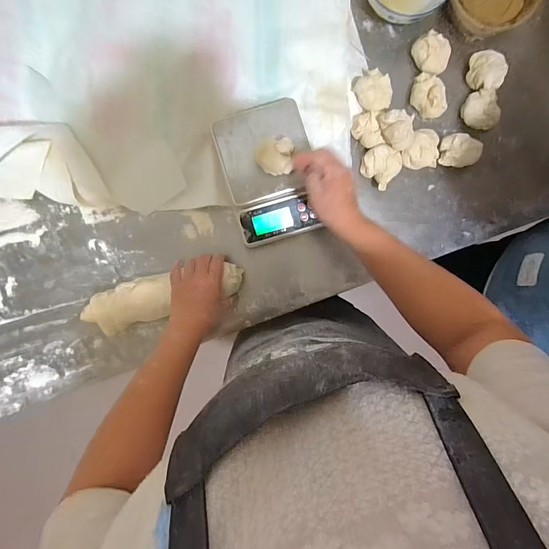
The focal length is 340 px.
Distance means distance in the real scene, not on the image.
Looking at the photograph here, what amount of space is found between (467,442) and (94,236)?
1.927 feet

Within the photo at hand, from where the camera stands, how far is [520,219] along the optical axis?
586 millimetres

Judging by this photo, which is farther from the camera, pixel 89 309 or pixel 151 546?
pixel 89 309

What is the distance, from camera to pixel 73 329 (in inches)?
23.41

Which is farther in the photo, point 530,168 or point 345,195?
point 530,168

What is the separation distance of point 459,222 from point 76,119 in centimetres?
64.9

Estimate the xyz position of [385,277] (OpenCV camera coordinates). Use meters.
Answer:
(0.137, 0.001, 0.410)

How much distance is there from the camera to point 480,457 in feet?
0.630

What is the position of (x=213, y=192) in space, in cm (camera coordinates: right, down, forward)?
(-10.4, -14.4, 56.7)

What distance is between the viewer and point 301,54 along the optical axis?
0.545 m

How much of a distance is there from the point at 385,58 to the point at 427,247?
1.114 feet

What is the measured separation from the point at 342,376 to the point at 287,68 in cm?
51.9

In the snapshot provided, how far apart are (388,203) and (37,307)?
63.5cm

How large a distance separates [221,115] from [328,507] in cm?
52.0

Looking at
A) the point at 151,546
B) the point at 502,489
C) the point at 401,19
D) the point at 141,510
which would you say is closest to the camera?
the point at 502,489

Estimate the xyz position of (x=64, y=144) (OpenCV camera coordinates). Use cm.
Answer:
(-32.3, -20.2, 50.5)

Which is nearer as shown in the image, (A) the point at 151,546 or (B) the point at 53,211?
(A) the point at 151,546

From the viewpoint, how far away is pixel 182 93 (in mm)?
502

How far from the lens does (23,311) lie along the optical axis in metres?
0.599

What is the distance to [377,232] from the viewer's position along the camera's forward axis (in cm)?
40.8

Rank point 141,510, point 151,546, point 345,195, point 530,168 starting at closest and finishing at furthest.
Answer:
point 151,546 → point 141,510 → point 345,195 → point 530,168

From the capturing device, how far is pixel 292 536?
0.202 metres

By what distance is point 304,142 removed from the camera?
0.527 metres
